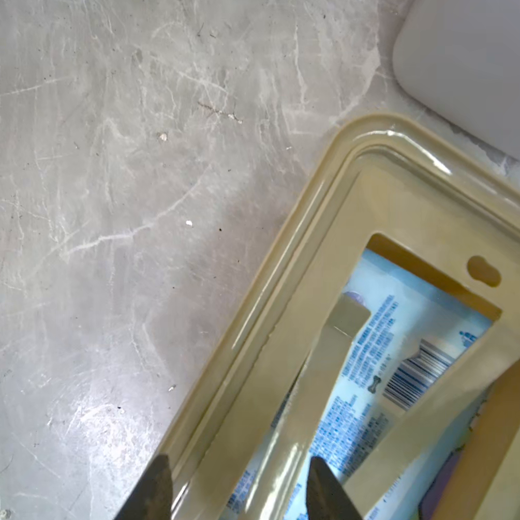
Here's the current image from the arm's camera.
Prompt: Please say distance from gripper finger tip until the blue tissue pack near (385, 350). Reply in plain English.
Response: Right now, the blue tissue pack near (385, 350) is 3.0 inches from the gripper tips.

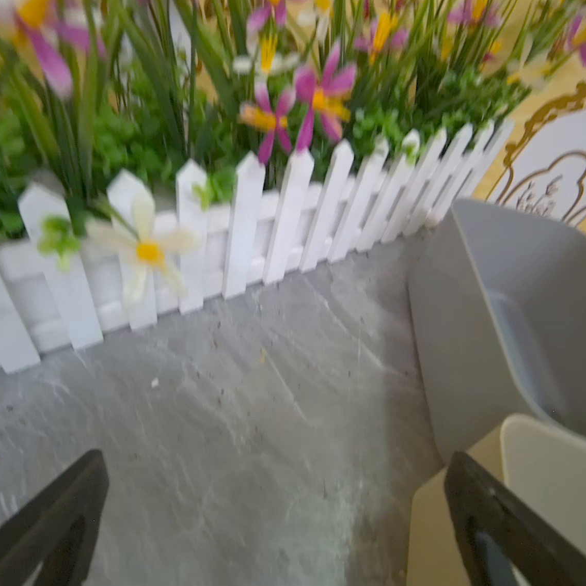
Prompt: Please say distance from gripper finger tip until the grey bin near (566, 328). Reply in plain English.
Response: Right now, the grey bin near (566, 328) is 13.3 inches from the gripper tips.

